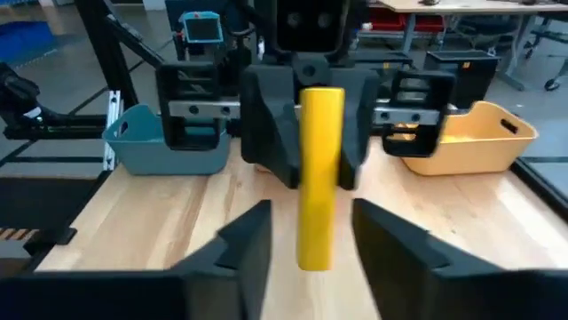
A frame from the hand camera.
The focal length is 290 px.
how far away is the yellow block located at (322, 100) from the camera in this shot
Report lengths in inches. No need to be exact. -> 4 in
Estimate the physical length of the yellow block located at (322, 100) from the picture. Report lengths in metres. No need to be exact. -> 0.07 m
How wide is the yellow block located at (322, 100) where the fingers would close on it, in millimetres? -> 14 mm
